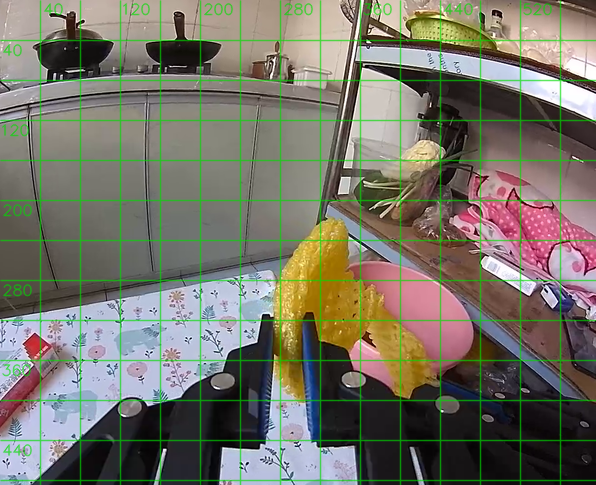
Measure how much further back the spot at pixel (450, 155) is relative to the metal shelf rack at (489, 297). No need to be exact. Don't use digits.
nineteen centimetres
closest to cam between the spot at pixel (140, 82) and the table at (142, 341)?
the table at (142, 341)
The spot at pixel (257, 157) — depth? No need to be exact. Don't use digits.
one hundred nine centimetres
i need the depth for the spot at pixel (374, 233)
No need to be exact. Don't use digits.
sixty-two centimetres
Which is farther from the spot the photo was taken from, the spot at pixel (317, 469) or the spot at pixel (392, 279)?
the spot at pixel (392, 279)
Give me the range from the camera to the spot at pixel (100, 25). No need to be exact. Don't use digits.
eighty-nine centimetres
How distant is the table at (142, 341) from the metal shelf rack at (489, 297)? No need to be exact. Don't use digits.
fifty-three centimetres
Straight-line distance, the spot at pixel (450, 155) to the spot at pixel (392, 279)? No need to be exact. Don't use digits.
thirty-six centimetres
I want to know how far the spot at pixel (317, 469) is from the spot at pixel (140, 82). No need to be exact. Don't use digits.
ninety-eight centimetres
